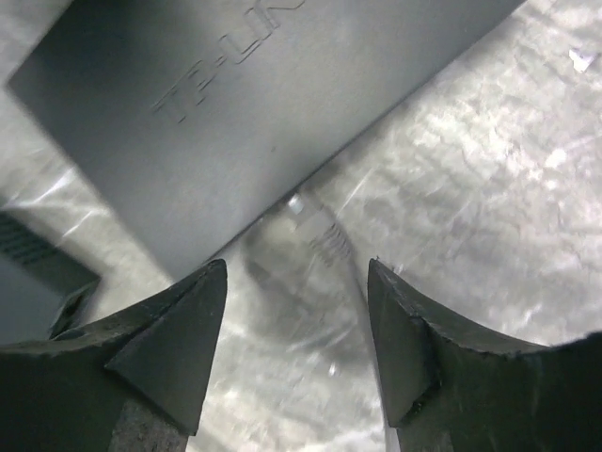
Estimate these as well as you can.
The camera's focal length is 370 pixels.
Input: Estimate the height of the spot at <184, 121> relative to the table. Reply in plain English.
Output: Its height is 25 millimetres.
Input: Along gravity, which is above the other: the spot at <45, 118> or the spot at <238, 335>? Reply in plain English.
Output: It's the spot at <45, 118>.
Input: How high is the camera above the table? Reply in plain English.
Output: The camera is at 152 millimetres.
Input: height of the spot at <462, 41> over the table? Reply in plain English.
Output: It's 25 millimetres up.
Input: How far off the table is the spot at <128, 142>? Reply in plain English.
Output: Its height is 25 millimetres.
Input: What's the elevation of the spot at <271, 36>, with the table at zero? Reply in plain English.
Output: It's 25 millimetres up.
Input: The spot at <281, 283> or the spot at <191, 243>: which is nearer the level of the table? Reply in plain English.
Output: The spot at <281, 283> is lower.
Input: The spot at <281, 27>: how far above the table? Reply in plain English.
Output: Its height is 25 millimetres.
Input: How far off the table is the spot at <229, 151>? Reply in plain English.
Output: It's 25 millimetres up.
